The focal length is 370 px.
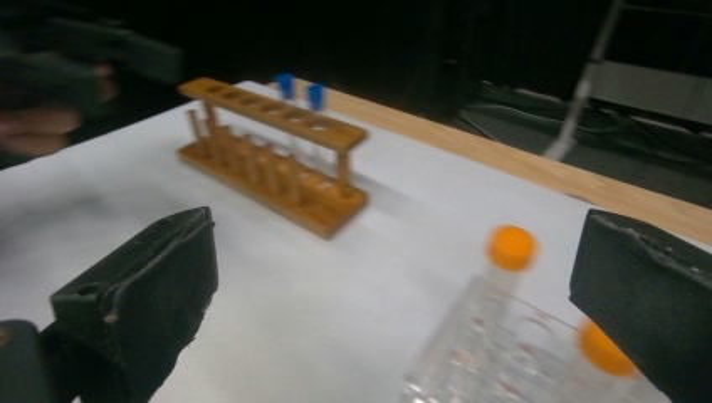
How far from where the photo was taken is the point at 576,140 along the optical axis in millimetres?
1698

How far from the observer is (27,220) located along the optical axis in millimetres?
368

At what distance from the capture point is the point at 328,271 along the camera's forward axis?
0.31m

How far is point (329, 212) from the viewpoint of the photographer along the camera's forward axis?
0.35 meters

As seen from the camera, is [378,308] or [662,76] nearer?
[378,308]

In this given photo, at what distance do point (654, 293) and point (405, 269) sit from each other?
9.79 inches

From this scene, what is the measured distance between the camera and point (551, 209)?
36.9cm

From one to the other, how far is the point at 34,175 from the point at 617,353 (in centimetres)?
57.1

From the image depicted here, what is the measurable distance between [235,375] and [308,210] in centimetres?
15.6

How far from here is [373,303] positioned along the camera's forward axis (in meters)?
0.28

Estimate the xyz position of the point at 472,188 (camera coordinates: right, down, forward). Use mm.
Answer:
(128, -13, 398)

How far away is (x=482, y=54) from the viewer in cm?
191.3

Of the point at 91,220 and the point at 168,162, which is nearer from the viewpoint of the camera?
the point at 91,220

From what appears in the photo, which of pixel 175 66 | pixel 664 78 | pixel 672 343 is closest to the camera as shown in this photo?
pixel 672 343

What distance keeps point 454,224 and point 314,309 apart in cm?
15.9

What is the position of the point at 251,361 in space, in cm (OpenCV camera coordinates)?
(-7.1, 11.0, 24.9)

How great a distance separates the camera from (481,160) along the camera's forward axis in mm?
478
